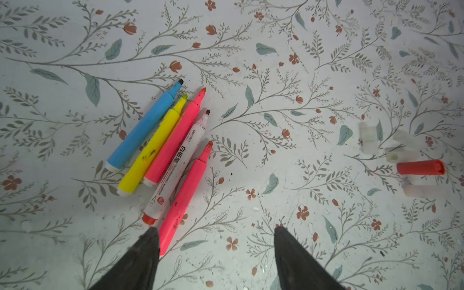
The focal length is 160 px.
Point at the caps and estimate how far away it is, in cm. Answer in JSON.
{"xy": [368, 138], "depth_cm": 22.6}
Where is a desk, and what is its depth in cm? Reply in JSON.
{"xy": [276, 63], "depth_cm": 23.5}
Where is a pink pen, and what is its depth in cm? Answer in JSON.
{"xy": [185, 193], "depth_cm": 17.1}
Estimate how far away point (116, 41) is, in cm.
20.4
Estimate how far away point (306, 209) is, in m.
0.200
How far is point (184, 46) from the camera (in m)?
0.217
